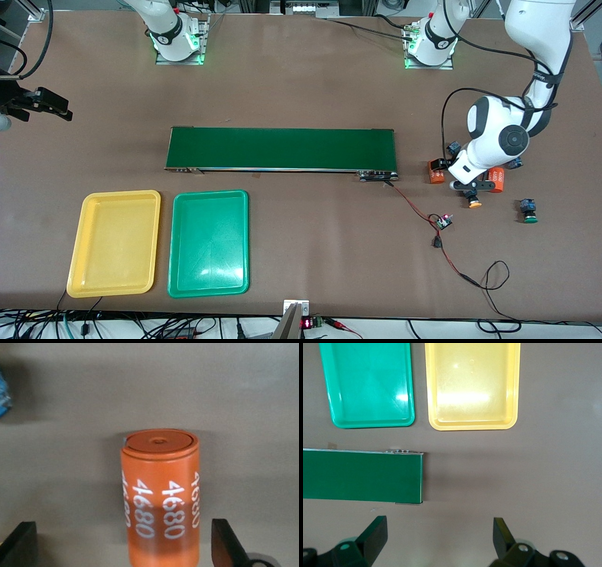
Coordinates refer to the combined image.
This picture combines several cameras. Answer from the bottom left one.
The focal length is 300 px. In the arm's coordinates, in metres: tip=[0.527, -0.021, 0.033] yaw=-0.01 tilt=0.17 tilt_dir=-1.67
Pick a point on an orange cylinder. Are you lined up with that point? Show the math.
Orange cylinder: at (161, 511)
Going straight down, the gripper lands at: (126, 523)
Offset right in the image ≈ 0.019 m
Offset up in the image ≈ 0.013 m
Image right, in the arm's axes = (cos(yaw), sin(yaw)) = (cos(-0.01), sin(-0.01)) = (1.000, -0.010)
Image up, in the arm's axes = (-sin(yaw), cos(yaw)) = (0.010, 1.000)
Move = offset right · image right + offset up · image up = 0.019 · (1.000, -0.010) + 0.013 · (0.010, 1.000) = (0.019, 0.013) m
Goal = tip + move = (0.527, -0.021) + (0.019, 0.013) = (0.546, -0.008) m
Distance to move = √(0.019² + 0.013²) = 0.023 m
Lined up (within 0.02 m)? 0.023 ≥ 0.02, so no
